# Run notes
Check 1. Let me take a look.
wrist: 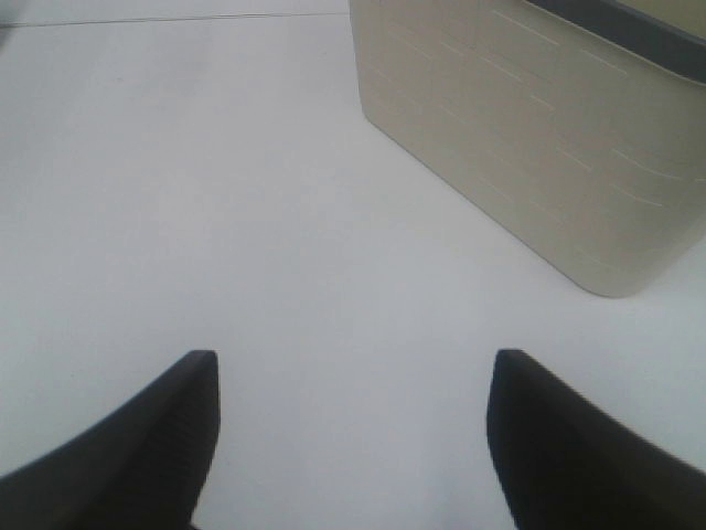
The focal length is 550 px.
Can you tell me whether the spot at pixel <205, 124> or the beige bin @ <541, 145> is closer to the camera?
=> The beige bin @ <541, 145>.
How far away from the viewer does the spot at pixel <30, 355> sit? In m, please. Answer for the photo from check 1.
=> Around 0.406 m.
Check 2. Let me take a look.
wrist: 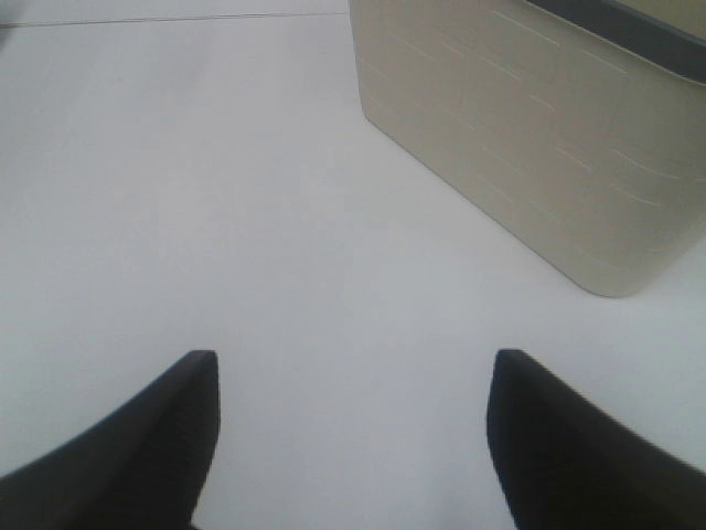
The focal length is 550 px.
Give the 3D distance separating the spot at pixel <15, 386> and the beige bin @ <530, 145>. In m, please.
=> Around 0.392 m.
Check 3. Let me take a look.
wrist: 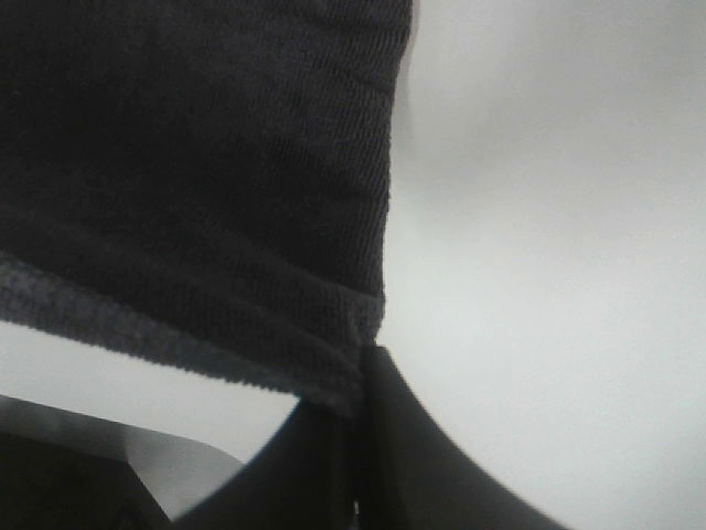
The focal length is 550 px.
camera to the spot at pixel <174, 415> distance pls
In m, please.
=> Around 0.256 m.
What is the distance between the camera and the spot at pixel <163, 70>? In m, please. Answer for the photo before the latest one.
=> Around 0.634 m.
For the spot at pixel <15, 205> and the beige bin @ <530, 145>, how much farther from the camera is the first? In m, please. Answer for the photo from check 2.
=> Around 0.137 m.
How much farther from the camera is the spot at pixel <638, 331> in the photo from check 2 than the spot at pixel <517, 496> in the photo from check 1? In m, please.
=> 0.288 m.
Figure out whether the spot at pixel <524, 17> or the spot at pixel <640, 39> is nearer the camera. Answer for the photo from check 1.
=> The spot at pixel <640, 39>.
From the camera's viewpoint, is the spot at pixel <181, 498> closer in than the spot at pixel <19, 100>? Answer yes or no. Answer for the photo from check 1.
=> Yes.
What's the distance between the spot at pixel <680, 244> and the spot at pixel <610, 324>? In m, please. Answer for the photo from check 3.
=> Around 0.040 m.
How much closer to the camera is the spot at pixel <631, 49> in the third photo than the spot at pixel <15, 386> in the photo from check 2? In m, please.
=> 0.216 m.
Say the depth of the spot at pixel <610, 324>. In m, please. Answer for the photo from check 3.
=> Around 0.221 m.
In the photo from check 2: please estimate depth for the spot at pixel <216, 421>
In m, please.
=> Around 0.118 m.
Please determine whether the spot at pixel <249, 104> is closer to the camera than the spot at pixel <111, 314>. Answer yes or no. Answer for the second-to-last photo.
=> No.
